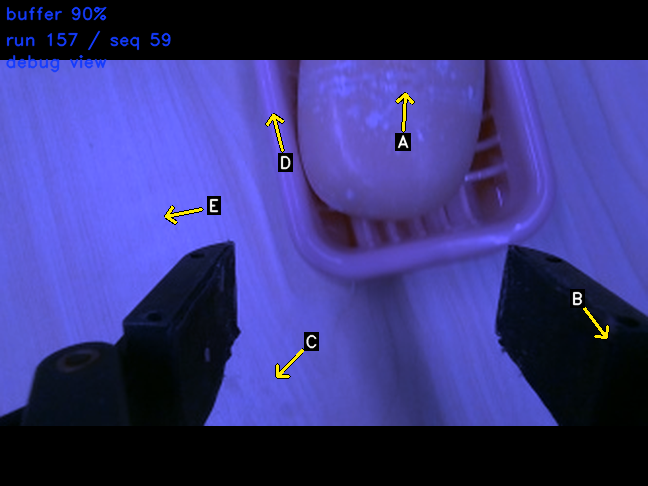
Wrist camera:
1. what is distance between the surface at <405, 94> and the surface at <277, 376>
Around 4.3 inches.
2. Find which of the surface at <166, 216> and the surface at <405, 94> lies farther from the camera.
The surface at <166, 216>.
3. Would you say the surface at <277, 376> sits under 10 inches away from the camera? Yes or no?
Yes.
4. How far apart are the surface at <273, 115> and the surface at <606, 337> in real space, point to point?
Around 4.3 inches.
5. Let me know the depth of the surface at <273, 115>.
Around 5.4 inches.
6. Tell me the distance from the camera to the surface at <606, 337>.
Around 2.6 inches.
